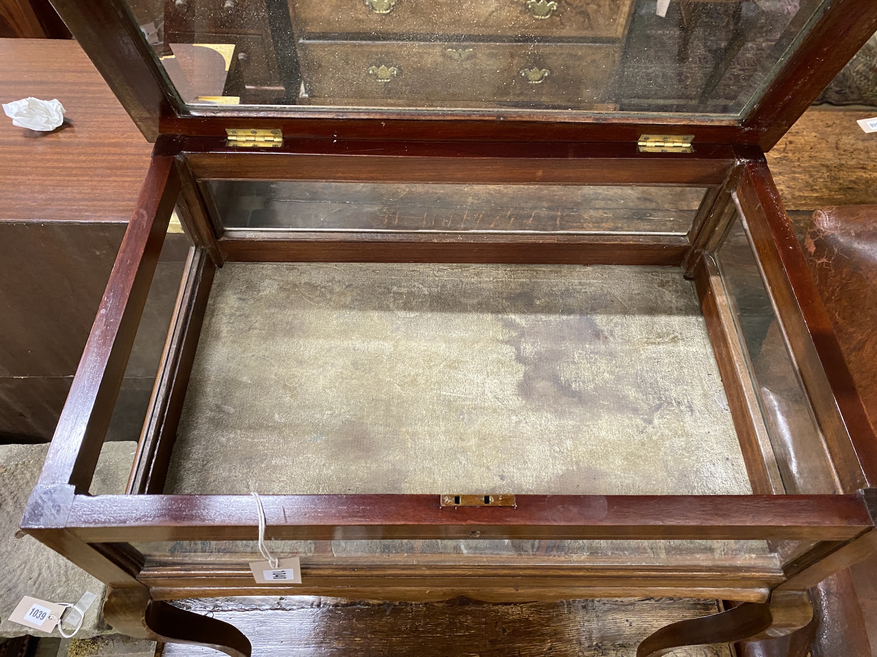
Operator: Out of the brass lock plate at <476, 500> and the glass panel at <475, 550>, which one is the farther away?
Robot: The glass panel.
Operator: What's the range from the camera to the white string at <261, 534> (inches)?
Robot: Roughly 22.1 in.
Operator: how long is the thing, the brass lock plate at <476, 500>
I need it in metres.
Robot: Roughly 0.047 m.
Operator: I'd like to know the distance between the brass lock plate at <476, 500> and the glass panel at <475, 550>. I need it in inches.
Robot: Roughly 4.1 in.
